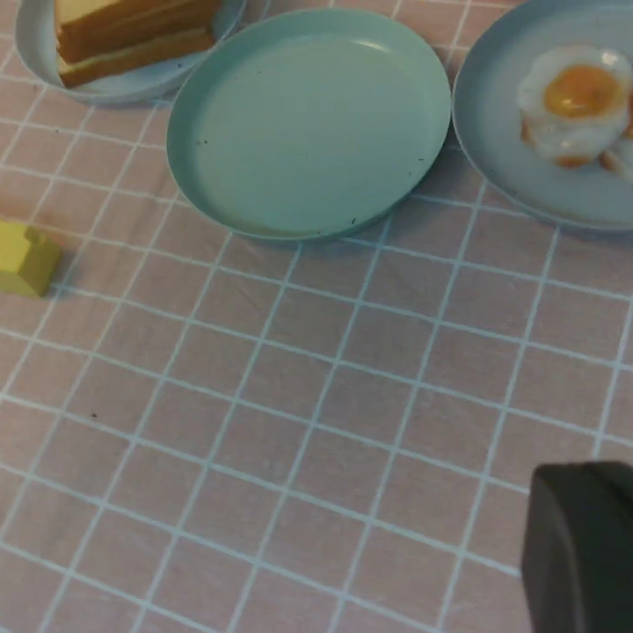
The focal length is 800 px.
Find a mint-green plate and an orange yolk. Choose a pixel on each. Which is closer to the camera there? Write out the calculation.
Mint-green plate: at (309, 121), depth ≈ 53.7 cm
Orange yolk: at (579, 95), depth ≈ 48.0 cm
Compare the depths: 48.0 < 53.7
Closer: orange yolk
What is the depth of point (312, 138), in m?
0.53
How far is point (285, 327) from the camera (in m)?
0.47
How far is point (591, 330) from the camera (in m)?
0.43
